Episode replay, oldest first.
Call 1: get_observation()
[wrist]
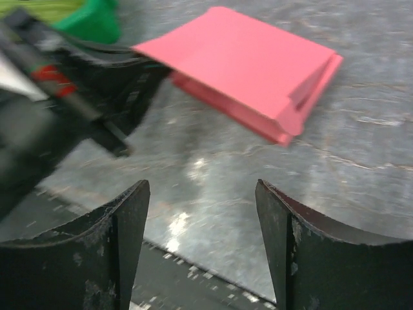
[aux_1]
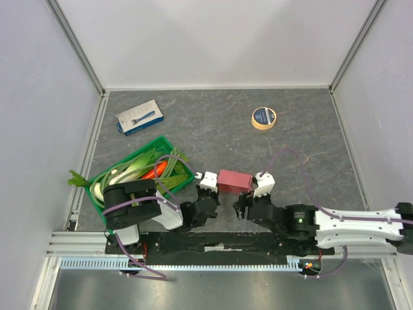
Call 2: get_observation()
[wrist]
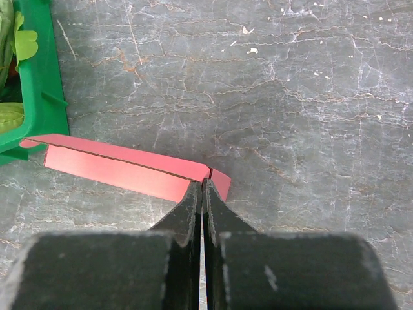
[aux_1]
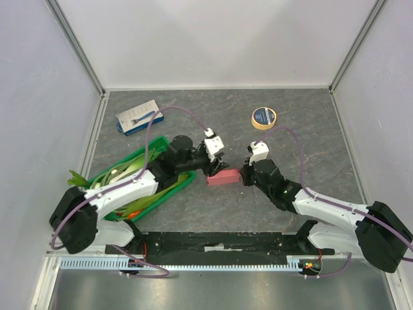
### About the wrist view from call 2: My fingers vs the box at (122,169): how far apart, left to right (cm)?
left 5.1 cm

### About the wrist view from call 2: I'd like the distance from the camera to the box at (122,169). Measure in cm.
16.3 cm

